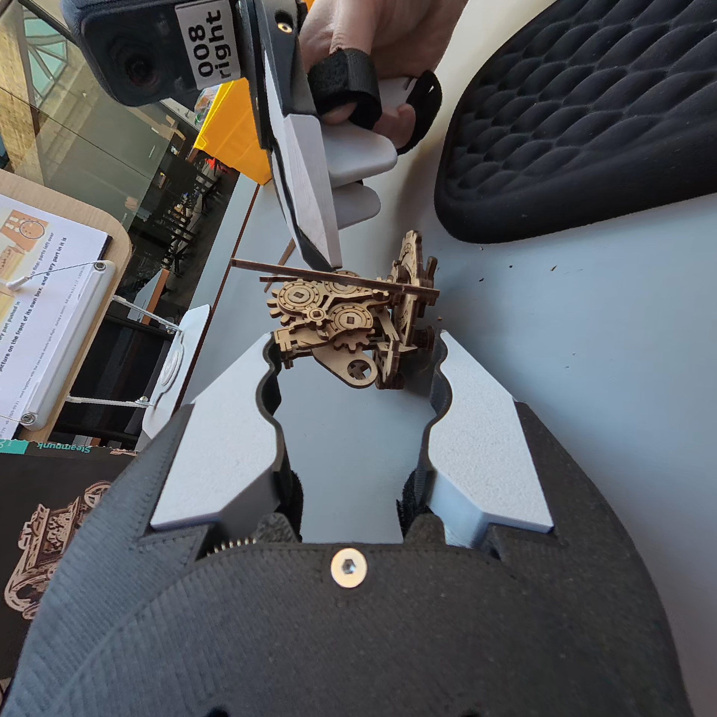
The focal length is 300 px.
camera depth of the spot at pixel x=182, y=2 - 15.2 centimeters.
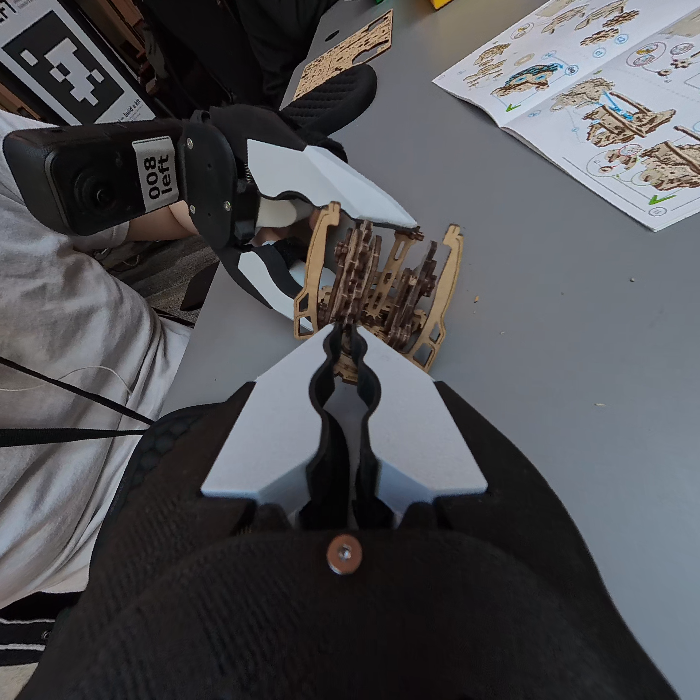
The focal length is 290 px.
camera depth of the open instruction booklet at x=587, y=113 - 19.9 centimeters.
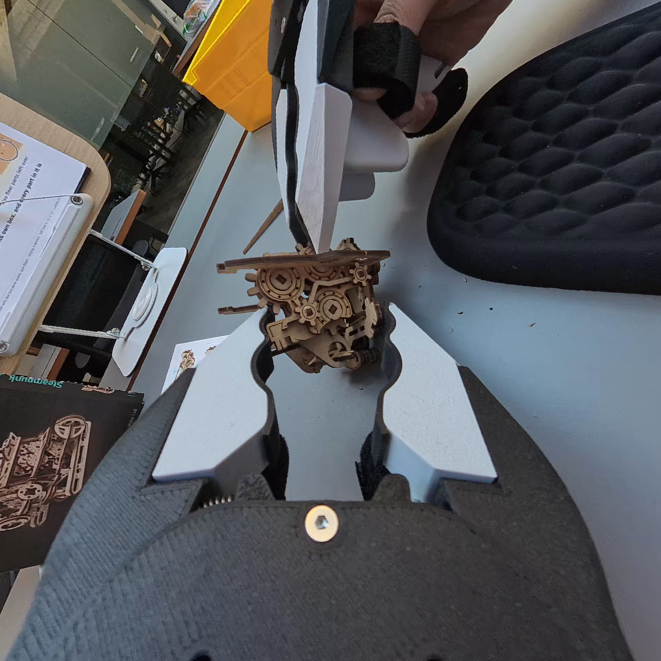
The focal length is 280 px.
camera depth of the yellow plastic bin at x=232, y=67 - 33.4 centimeters.
